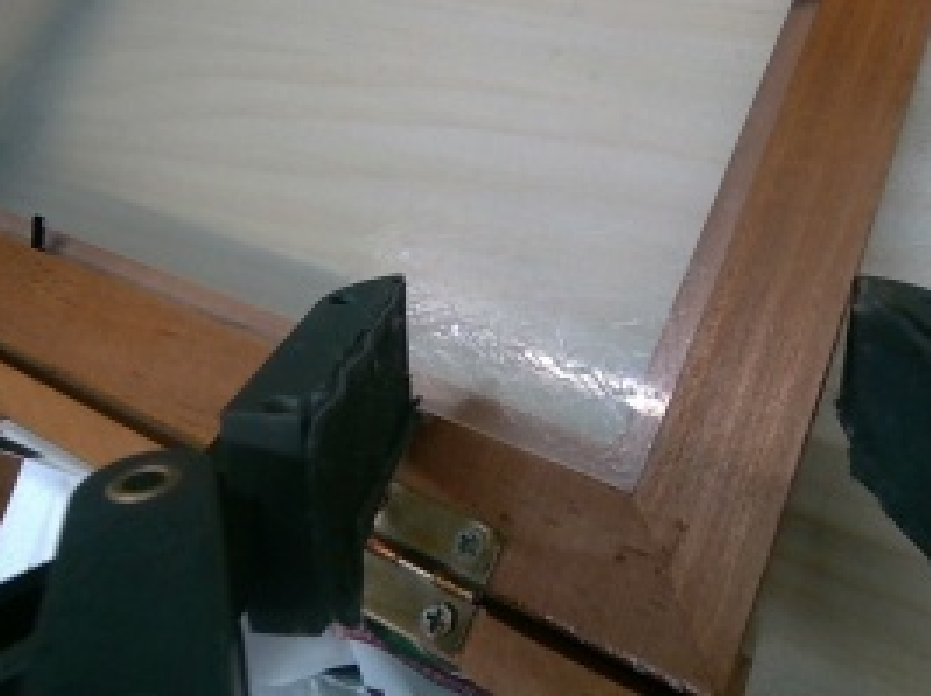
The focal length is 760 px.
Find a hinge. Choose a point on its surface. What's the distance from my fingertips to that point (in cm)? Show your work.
Where the fingertips would meet: pixel (622, 320), depth: about 11.2 cm
Hinge: pixel (432, 554), depth: about 9.7 cm
Forward = object depth - fingertip depth = 9.7 - 11.2 = -1.5 cm
Right of the fingertips: about -2.5 cm
Down from the fingertips: about 2.9 cm
Distance = sqrt(forward^2 + right^2 + down^2) = sqrt((-1.5)^2 + (-2.5)^2 + 2.9^2) = 4.1 cm
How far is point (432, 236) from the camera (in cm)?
17.2
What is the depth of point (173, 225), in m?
0.198
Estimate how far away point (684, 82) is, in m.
0.164
